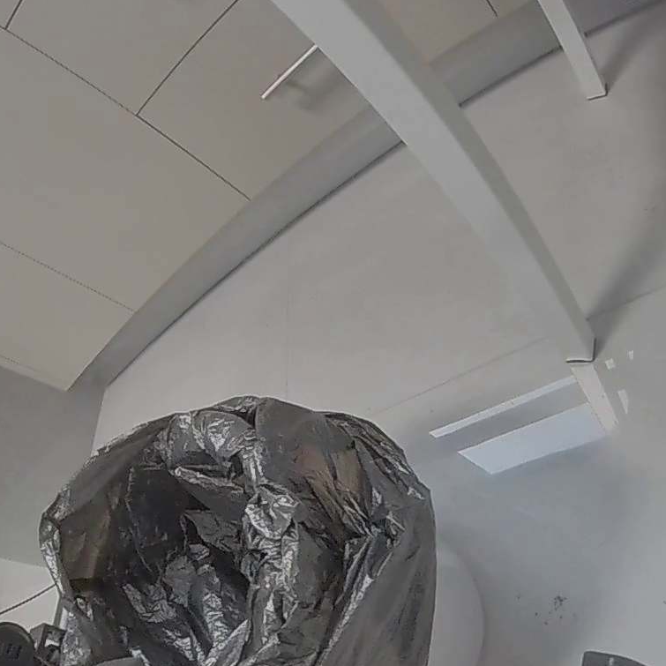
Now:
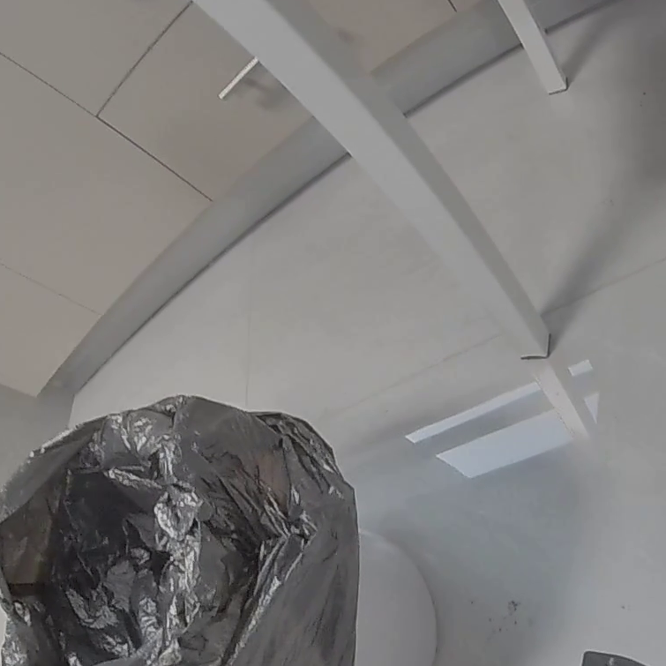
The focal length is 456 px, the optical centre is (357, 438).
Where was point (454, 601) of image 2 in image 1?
[500, 596]
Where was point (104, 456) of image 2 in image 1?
[171, 455]
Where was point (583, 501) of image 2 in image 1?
[626, 501]
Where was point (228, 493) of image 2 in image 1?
[313, 494]
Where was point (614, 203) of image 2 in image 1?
[655, 210]
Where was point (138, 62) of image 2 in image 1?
[179, 61]
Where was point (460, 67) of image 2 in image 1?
[498, 69]
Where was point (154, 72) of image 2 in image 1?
[195, 71]
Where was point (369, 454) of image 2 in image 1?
[414, 453]
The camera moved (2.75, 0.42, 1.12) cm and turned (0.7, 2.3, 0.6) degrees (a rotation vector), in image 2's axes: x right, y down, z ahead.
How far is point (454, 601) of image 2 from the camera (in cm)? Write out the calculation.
Same point in image 1: (500, 596)
Lens distortion: too large to triangulate
Estimated depth ~ 35.1 cm
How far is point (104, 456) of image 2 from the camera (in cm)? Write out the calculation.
Same point in image 1: (171, 455)
Lens distortion: too large to triangulate
Estimated depth ~ 26.2 cm
